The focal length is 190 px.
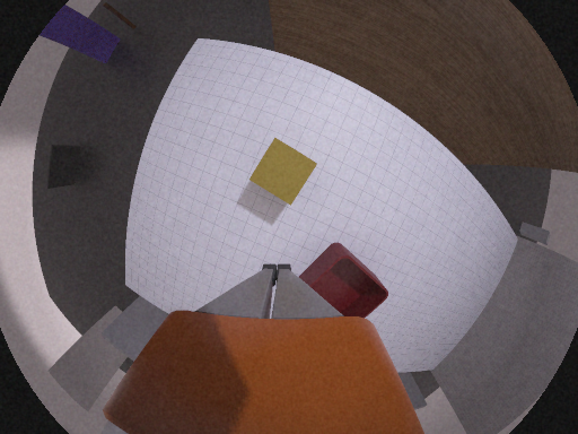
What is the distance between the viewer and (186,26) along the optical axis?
875mm

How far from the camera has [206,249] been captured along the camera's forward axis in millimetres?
322

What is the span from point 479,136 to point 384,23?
0.570m

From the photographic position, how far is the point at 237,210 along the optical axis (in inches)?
12.09

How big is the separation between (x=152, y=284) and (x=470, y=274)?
31.54 inches

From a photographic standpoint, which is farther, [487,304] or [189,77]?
[487,304]

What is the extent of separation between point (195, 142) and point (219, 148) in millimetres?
47

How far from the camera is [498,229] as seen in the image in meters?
0.314

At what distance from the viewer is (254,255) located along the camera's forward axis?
12.74 inches

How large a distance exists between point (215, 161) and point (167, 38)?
5.914 ft

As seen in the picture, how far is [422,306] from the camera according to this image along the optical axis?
1.164ft

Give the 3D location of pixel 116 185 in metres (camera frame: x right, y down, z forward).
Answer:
(-1.473, -0.266, 1.165)

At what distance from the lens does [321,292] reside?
0.335 metres

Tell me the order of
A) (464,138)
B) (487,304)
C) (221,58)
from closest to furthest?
(221,58) → (487,304) → (464,138)

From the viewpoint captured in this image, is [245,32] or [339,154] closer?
[339,154]

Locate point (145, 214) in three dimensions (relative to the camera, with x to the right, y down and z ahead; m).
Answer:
(-0.287, -0.006, 0.309)

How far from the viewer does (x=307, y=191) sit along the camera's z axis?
11.82 inches
